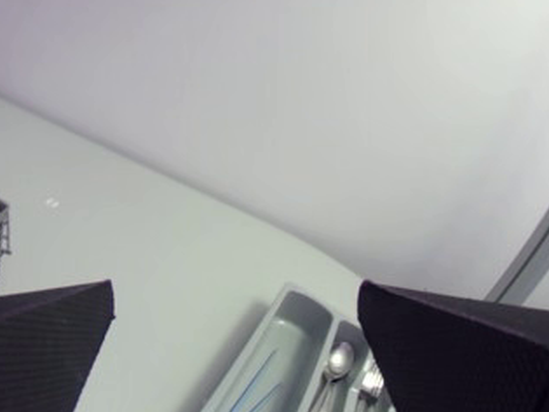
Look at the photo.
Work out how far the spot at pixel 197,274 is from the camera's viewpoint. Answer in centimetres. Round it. ~57 cm
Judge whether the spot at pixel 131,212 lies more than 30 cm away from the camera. yes
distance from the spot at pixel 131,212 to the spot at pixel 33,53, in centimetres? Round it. ~45 cm
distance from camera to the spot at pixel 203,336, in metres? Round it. ~0.47 m
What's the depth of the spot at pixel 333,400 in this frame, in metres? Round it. ~0.46 m
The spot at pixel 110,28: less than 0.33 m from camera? no
